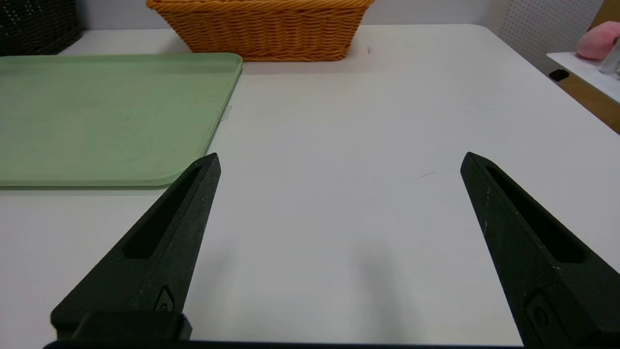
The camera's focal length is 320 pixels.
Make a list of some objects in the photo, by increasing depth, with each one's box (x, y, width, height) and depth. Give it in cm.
1. green tray: [0, 53, 242, 134]; 34.1 cm
2. orange wicker basket: [146, 0, 228, 61]; 41.4 cm
3. pink plush toy: [577, 21, 43, 39]; 98.6 cm

